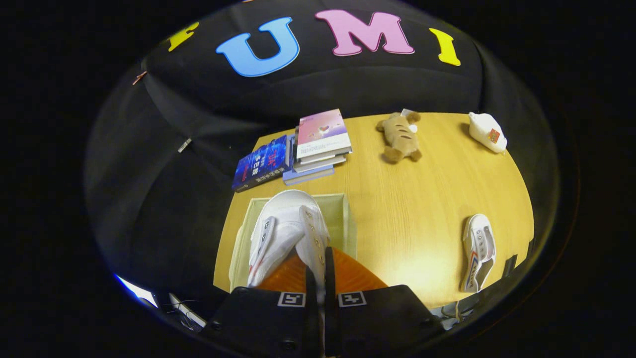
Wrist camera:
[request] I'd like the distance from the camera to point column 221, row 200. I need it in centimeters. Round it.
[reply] around 76 centimeters
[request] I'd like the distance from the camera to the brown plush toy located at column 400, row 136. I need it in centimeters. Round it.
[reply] around 43 centimeters
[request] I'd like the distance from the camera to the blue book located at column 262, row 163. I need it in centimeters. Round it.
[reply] around 53 centimeters
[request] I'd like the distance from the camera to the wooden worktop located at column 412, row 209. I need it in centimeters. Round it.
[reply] around 36 centimeters
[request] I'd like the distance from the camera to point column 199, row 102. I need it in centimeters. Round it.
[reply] around 53 centimeters
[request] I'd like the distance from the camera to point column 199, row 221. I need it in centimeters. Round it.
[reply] around 62 centimeters
